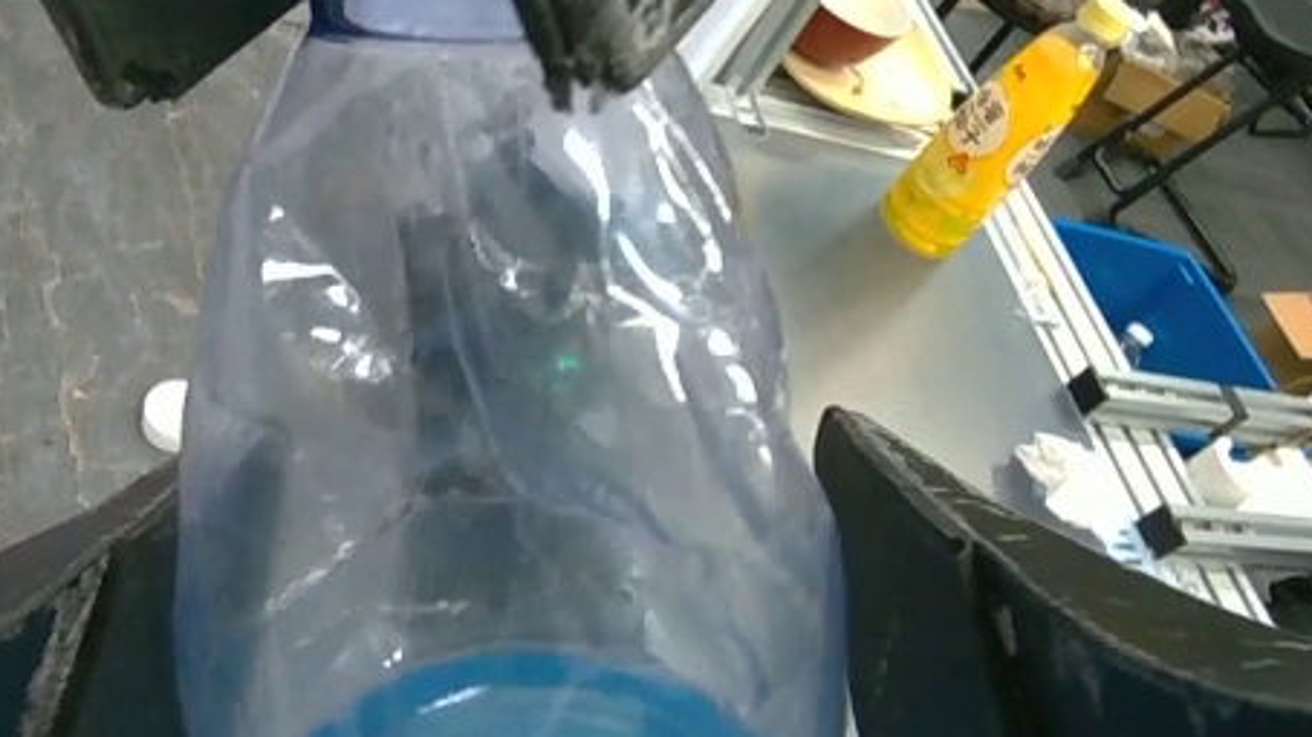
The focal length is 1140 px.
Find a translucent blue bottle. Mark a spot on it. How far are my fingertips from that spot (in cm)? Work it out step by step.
Where the fingertips would meet: pixel (544, 431), depth ≈ 14.9 cm
Translucent blue bottle: pixel (512, 605), depth ≈ 8.5 cm
Ahead = object depth - fingertip depth = 8.5 - 14.9 = -6.4 cm
Right of the fingertips ≈ -0.2 cm
Down from the fingertips ≈ 0.5 cm
Distance = sqrt(ahead^2 + right^2 + down^2) = sqrt((-6.4)^2 + (-0.2)^2 + 0.5^2) = 6.4 cm
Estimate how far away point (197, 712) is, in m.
0.093
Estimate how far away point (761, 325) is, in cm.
9.7
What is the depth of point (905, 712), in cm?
10.7
